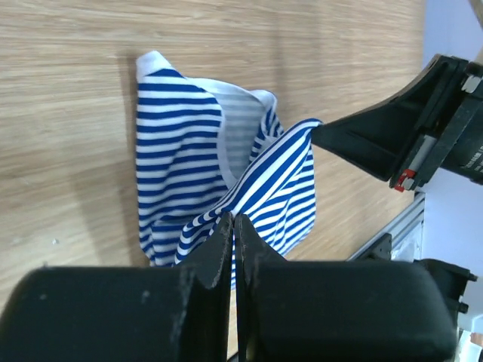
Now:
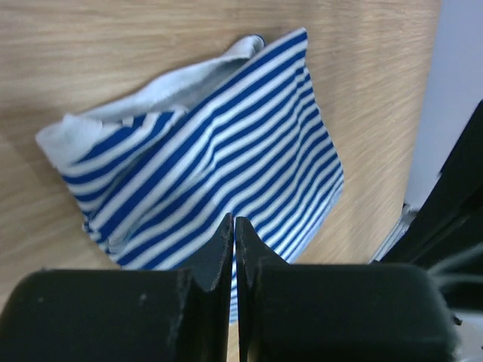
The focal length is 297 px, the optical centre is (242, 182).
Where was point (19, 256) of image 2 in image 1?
[70, 42]
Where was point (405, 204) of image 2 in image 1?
[419, 192]
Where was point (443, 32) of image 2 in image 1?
[433, 21]
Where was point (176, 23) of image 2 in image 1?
out of view
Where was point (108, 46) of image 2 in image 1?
out of view
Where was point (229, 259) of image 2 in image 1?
on the gripper
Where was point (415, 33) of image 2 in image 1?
[399, 10]
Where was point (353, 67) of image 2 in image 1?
[335, 16]
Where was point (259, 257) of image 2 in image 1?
on the gripper
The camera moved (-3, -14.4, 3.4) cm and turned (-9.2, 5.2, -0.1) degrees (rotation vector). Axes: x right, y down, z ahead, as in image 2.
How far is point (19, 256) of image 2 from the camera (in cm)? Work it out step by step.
In image 1: (70, 42)
Lens distortion: small
With the camera's turn undone = (70, 42) rotated by (9.2, -5.2, 0.1) degrees = (12, -34)
Disparity in y = -34 - 256 = -290 px
Pixels from centre = -34 - 182 = -216 px
Depth = (focal length * move down - pixels from centre * move ahead) / disparity = (297 * (-14.4) - (-216) * 3.4) / (-290) = (-4276.8 - (-734.4)) / (-290) = -3542.4 / (-290) = 12.2 cm
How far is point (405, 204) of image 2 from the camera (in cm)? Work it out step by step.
In image 1: (419, 192)
Lens distortion: small
With the camera's turn undone = (419, 192) rotated by (9.2, -5.2, 0.1) degrees = (385, 145)
Disparity in y = 145 - 204 = -59 px
Pixels from centre = 145 - 182 = -37 px
Depth = (focal length * move down - pixels from centre * move ahead) / disparity = (297 * (-14.4) - (-37) * 3.4) / (-59) = (-4276.8 - (-125.8)) / (-59) = -4151 / (-59) = 70.4 cm
